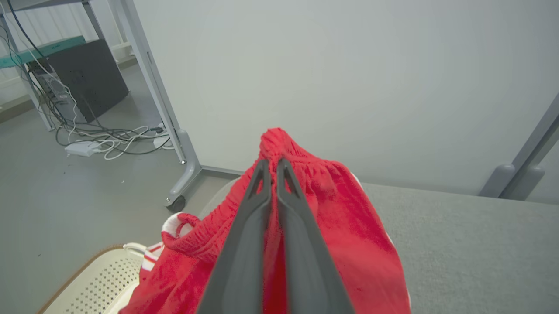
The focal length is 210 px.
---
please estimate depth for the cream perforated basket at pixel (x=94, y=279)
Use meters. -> 0.502
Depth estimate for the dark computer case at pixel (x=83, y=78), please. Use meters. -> 1.360
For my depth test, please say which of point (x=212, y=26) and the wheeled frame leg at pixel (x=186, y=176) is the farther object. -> wheeled frame leg at pixel (x=186, y=176)
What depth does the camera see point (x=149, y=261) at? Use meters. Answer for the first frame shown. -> 0.246
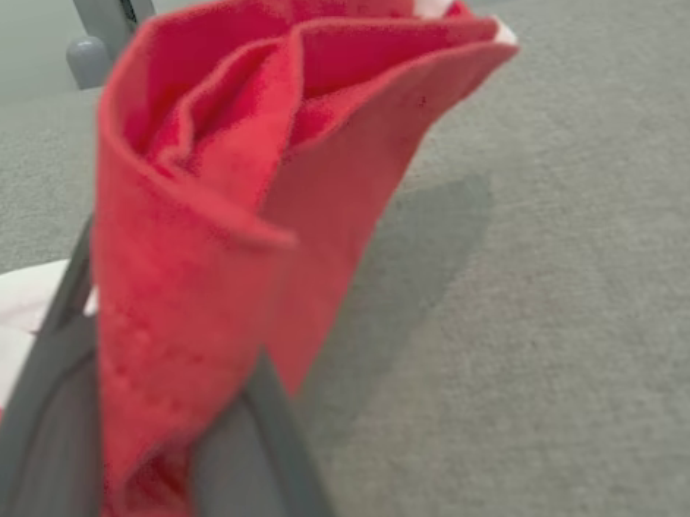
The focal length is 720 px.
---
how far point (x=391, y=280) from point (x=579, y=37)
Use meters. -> 0.137
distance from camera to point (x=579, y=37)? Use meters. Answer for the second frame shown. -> 0.287
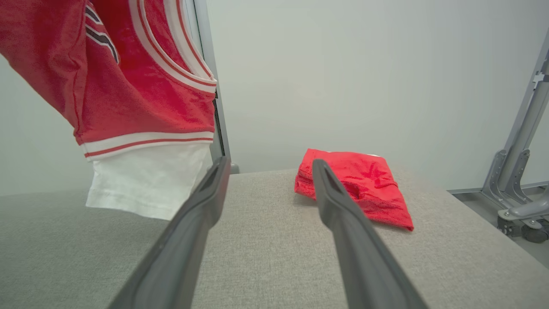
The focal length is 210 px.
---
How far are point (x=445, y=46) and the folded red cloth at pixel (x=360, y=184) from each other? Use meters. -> 0.591
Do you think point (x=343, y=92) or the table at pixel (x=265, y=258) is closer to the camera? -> table at pixel (x=265, y=258)
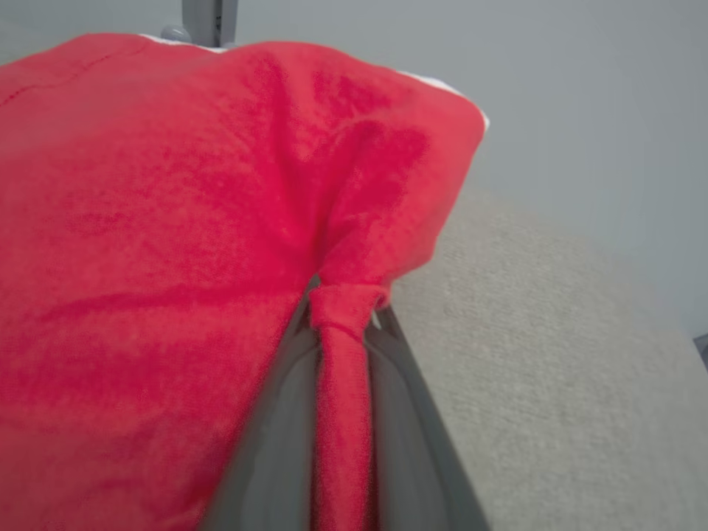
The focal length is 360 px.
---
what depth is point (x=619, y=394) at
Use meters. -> 0.189
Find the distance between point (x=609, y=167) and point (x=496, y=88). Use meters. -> 0.200
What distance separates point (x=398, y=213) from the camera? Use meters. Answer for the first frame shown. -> 0.291
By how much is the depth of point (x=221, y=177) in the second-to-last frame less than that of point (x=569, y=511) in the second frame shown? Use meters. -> 0.077
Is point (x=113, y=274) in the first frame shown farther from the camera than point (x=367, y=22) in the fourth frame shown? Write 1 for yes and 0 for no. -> 1
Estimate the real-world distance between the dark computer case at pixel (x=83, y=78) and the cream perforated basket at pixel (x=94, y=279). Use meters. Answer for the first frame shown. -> 1.440
